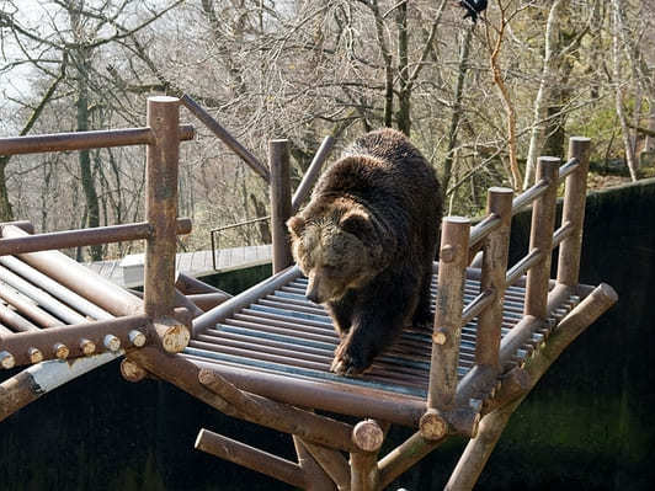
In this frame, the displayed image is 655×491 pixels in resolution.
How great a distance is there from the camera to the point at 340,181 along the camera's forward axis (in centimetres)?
444

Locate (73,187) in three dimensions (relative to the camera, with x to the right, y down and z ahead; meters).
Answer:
(-4.46, -1.01, 17.74)

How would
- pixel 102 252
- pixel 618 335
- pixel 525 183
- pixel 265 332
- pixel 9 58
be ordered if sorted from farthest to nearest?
pixel 102 252, pixel 9 58, pixel 525 183, pixel 618 335, pixel 265 332

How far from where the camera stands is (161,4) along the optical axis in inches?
508

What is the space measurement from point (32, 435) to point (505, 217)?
326cm

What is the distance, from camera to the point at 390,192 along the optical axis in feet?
14.7

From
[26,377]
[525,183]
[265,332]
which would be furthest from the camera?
[525,183]

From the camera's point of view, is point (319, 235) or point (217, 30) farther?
point (217, 30)

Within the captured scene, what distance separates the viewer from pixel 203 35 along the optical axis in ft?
36.6

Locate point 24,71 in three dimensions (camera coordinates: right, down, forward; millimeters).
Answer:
(-4090, -2340, 13647)

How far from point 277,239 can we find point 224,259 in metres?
2.98

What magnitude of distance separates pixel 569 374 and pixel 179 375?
460 centimetres

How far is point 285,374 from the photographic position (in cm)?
390

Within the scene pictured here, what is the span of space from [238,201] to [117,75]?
17.2 feet

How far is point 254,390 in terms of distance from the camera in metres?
3.78

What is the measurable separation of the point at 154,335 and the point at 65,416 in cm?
282

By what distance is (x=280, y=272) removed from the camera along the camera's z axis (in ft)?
17.9

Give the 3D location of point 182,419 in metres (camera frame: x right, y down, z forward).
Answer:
(-0.90, 1.09, 6.32)

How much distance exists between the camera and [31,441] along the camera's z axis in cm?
576

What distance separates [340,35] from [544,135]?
2.54 metres

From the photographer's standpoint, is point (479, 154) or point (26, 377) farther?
point (479, 154)

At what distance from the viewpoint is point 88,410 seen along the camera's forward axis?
5.95 m

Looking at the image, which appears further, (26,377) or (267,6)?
(267,6)
